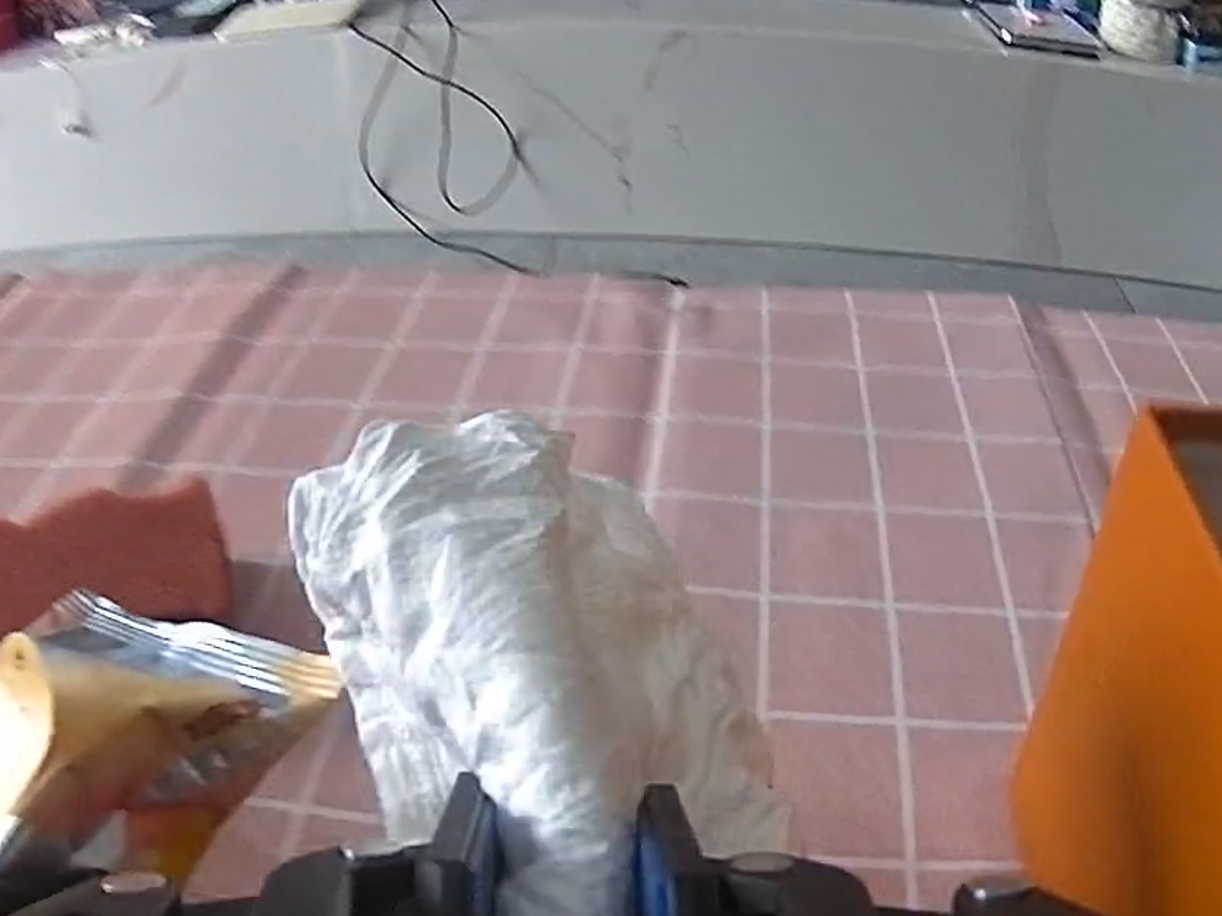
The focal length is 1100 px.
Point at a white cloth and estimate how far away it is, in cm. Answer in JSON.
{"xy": [501, 603], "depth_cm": 13.7}
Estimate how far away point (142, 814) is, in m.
0.18
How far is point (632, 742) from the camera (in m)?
0.14
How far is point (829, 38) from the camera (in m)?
1.24
